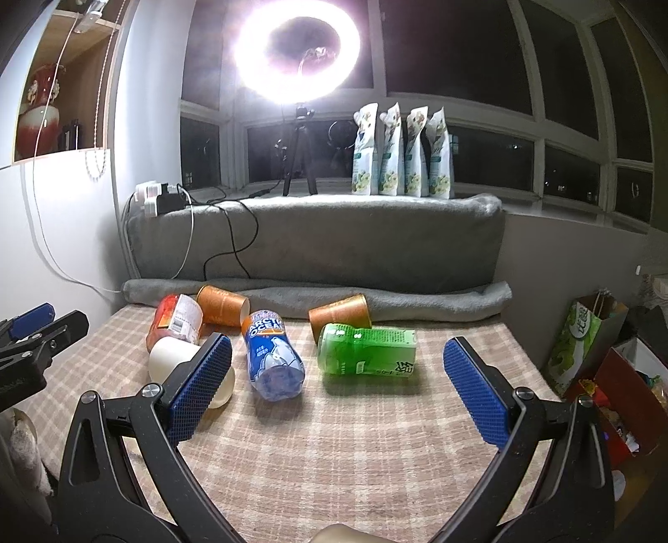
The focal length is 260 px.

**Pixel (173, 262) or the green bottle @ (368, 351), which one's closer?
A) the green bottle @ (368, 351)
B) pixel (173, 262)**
A

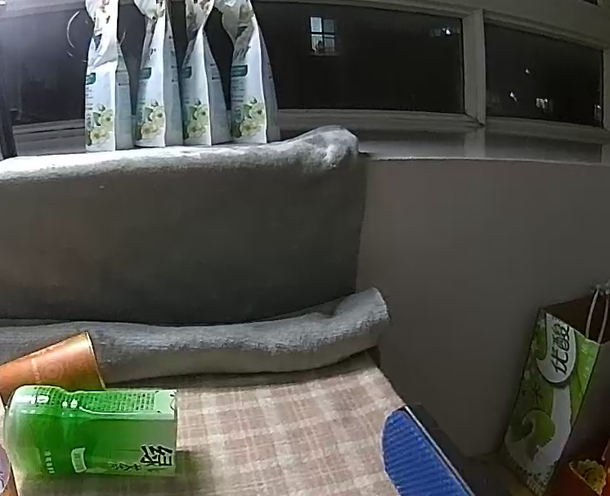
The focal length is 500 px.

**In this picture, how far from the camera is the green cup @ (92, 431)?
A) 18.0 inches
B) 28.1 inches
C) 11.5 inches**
C

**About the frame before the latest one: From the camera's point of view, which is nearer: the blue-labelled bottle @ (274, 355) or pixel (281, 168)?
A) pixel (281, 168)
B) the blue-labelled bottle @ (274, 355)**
B

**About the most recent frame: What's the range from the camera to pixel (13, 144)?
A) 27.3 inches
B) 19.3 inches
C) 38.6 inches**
B

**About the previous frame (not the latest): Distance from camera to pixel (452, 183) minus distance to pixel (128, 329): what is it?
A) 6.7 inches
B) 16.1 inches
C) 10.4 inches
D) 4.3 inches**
A

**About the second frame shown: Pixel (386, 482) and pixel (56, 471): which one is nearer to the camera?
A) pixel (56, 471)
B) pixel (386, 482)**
A

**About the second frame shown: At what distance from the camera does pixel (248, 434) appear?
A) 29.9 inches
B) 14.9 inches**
B

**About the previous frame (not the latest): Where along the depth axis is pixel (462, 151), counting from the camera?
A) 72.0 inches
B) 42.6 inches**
B

